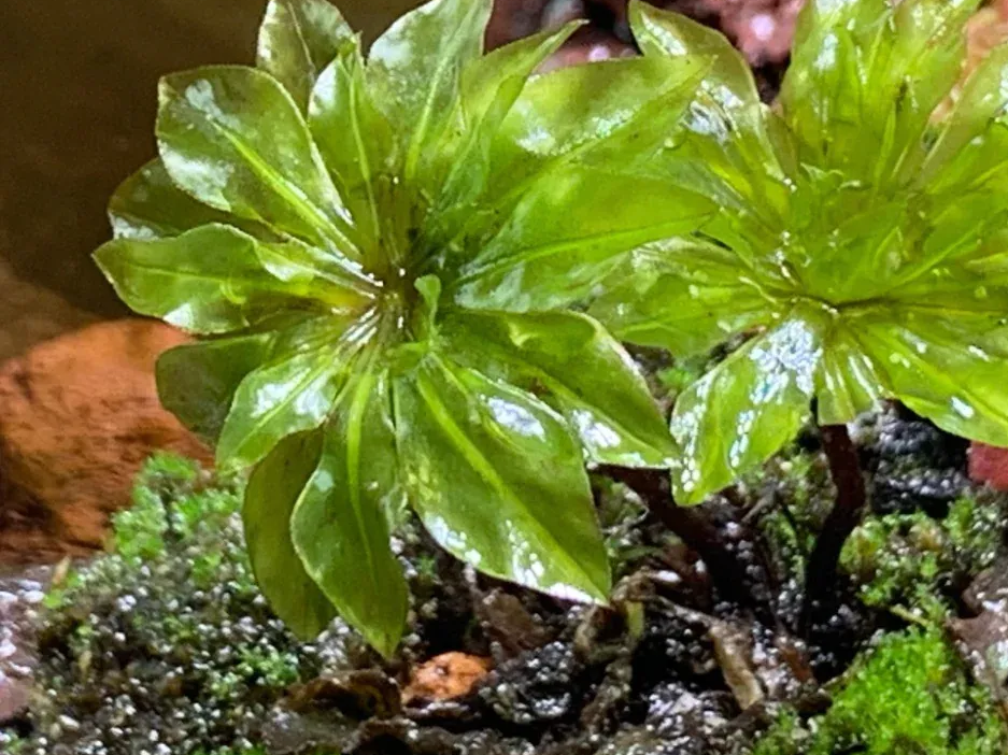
Prompt: Tell me how far into the scene the tiny green moss sprout at (403,293) sits, measured from the camera. (in centimetres)
Response: Close to 5.5 centimetres.

Prompt: Does the tiny green moss sprout at (403,293) surpass 4 centimetres in width?
Response: nope

Prompt: Calculate the distance from the broad green leaf at (357,513) to the moss stem at (839,511). (in centimetres)
Response: They're about 1.7 centimetres apart.

